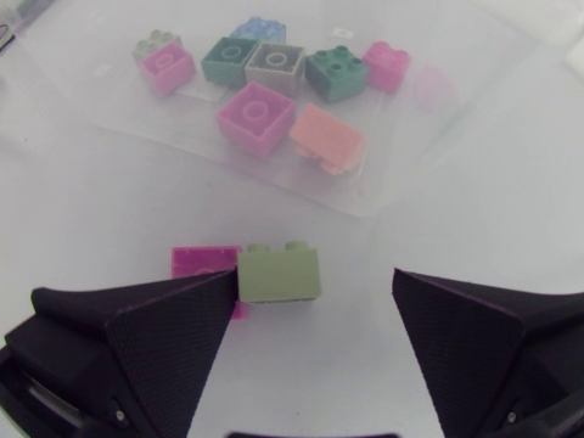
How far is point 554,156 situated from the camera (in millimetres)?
167

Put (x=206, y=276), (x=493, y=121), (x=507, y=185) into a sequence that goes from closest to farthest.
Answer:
(x=206, y=276), (x=507, y=185), (x=493, y=121)

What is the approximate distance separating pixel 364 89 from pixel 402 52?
0.138ft

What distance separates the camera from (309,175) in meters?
0.152

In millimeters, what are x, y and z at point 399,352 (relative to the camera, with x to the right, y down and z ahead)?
(52, 68, 120)

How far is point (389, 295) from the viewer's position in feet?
0.427

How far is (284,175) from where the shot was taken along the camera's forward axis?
152 millimetres

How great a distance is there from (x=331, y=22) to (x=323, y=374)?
277mm

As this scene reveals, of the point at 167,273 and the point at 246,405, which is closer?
the point at 246,405

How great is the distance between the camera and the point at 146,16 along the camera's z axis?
8.97 inches

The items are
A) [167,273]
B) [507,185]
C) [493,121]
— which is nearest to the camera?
[167,273]

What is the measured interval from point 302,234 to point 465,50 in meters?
0.265

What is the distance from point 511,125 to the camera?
175 mm

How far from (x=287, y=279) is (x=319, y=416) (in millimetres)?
75

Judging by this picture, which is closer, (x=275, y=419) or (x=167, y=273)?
(x=275, y=419)

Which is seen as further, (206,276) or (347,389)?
(347,389)

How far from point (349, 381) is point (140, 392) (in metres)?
0.101

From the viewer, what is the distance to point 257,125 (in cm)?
13.8

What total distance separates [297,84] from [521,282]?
0.194 m

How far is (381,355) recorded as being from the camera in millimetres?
120

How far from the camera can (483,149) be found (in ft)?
0.537

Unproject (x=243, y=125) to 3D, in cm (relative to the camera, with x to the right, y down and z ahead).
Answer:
(-2.6, -4.8, 13.7)

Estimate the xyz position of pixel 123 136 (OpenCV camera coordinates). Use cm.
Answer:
(-12.0, -5.5, 16.3)
